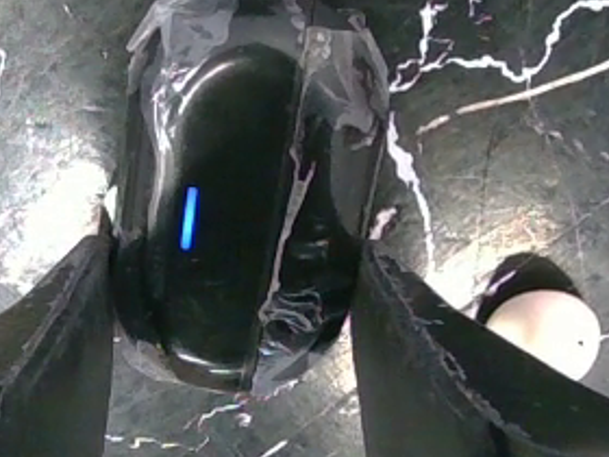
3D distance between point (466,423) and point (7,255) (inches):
4
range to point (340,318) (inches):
5
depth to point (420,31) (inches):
6
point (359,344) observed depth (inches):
6
